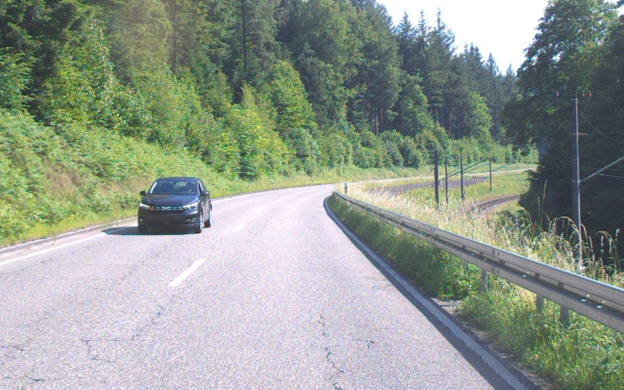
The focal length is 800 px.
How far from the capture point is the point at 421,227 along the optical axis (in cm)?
1508

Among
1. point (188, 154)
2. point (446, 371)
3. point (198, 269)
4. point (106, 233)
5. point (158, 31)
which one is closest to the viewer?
point (446, 371)

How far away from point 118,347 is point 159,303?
7.89 ft

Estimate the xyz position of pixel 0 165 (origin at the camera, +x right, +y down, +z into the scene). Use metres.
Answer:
(-7.81, -0.70, 19.87)

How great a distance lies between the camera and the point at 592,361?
597cm

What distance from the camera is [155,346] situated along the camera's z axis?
24.2 ft

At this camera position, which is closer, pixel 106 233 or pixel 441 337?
pixel 441 337

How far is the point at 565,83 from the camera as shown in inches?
3074

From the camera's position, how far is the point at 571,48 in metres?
79.0

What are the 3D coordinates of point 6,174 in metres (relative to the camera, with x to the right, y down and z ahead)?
(-7.70, -0.48, 19.97)

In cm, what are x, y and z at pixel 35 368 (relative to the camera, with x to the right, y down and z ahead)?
(-226, 135, 651)

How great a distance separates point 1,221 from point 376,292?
27.1ft

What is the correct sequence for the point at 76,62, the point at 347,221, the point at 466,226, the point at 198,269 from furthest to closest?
1. the point at 76,62
2. the point at 347,221
3. the point at 198,269
4. the point at 466,226

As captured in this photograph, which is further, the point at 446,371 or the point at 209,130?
the point at 209,130

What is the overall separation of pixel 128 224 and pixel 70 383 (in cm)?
2089

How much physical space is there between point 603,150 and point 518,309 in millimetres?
57114

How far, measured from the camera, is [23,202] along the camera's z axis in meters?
19.9

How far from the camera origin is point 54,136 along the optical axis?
87.0ft

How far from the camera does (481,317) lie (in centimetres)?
900

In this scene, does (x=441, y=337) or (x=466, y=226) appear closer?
(x=441, y=337)

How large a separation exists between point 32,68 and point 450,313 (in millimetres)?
19995

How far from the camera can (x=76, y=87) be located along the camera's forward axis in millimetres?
34645

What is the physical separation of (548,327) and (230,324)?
3.23 metres
